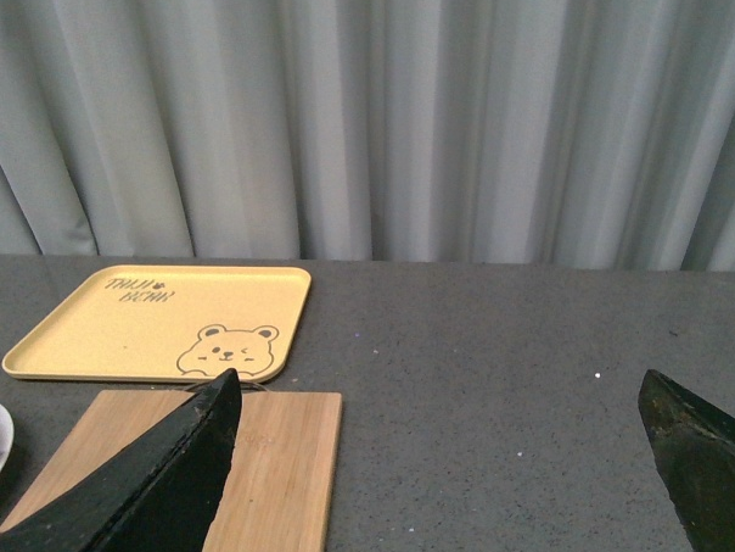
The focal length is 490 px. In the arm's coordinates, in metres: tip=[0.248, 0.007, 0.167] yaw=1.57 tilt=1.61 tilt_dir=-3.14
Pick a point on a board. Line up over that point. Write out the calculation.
Board: at (271, 516)
Where the gripper would land: below the picture
Offset right in the picture ≈ -0.106 m
Offset up in the picture ≈ 0.156 m
Picture right, in the arm's axes = (cos(yaw), sin(yaw)) = (cos(1.57), sin(1.57)) = (0.001, 1.000)
Picture up, in the arm's axes = (-sin(yaw), cos(yaw)) = (-1.000, 0.001)
Move = offset right × picture right + offset up × picture up = -0.106 × (0.001, 1.000) + 0.156 × (-1.000, 0.001) = (-0.156, -0.106) m
New position = tip + move = (0.248, 0.007) + (-0.156, -0.106) = (0.092, -0.099) m
Distance to move = √((-0.156)² + (-0.106)²) = 0.189 m
Already lined up (within 0.02 m)? 0.189 ≥ 0.02, so no
